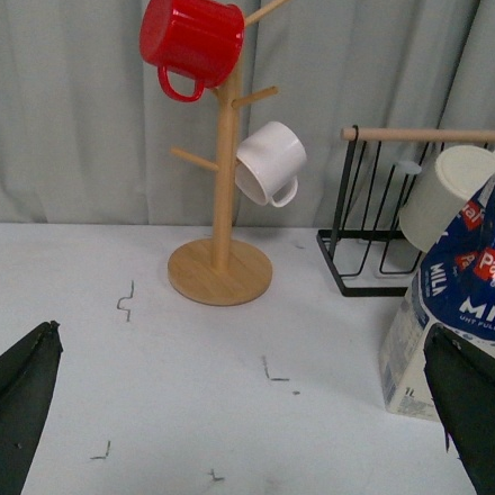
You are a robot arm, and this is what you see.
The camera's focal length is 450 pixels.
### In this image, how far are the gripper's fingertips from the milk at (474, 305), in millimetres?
About 260 mm from the milk at (474, 305).

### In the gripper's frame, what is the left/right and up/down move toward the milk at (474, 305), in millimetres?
You'd move 176 mm right and 118 mm down.

